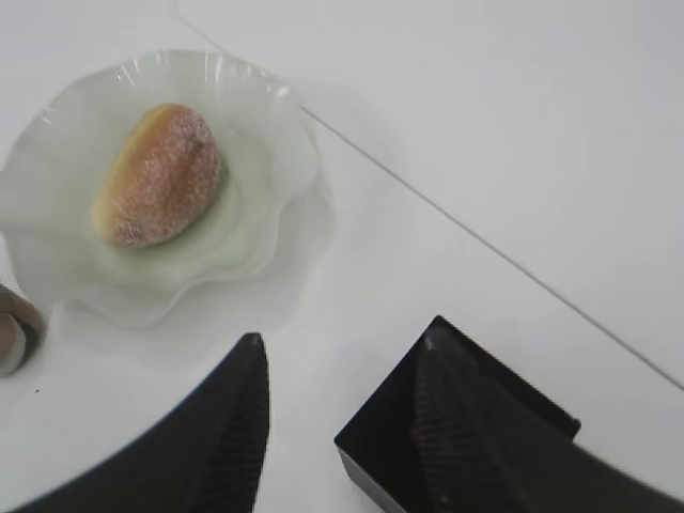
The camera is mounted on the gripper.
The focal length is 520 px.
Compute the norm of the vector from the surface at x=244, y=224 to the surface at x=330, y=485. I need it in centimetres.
18.8 cm.
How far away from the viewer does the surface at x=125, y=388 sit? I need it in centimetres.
33.7 cm.
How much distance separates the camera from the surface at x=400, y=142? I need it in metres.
0.418 m.
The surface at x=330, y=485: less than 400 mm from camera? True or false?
True.
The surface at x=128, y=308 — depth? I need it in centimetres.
32.5 cm.
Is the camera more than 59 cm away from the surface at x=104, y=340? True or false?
False.
